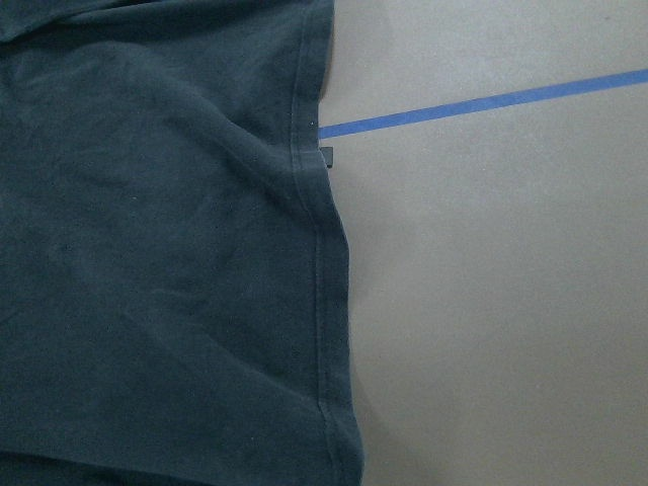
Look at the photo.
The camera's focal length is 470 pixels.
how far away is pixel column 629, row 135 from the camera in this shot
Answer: 30.4 cm
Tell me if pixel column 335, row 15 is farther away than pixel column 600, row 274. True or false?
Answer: True
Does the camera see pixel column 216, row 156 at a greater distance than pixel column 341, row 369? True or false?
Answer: True
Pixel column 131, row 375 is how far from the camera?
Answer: 32.1 cm
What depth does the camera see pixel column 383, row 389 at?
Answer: 29.1 cm
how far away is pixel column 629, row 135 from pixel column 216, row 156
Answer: 28.5 cm
